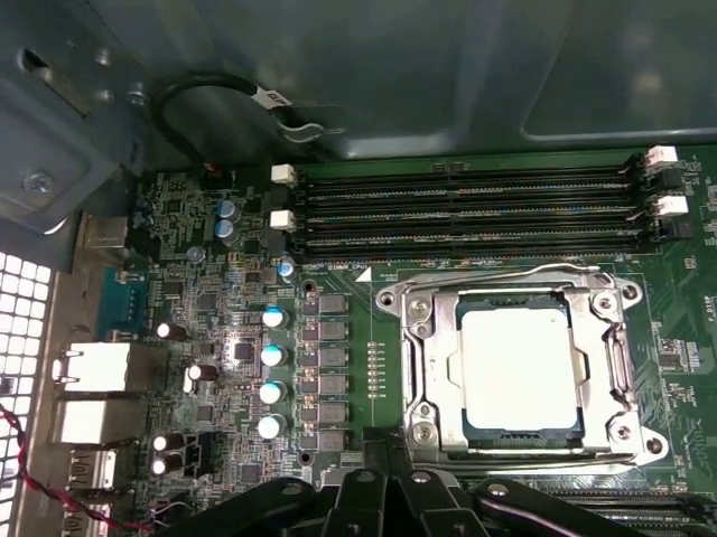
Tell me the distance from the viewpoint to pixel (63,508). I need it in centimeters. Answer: 15.3 centimeters
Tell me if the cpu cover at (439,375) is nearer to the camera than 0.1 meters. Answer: nope
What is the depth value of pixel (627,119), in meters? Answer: 0.170 meters
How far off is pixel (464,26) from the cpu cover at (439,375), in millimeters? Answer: 116 millimeters
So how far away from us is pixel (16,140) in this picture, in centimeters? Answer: 11.8 centimeters
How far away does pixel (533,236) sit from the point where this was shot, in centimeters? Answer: 17.9 centimeters
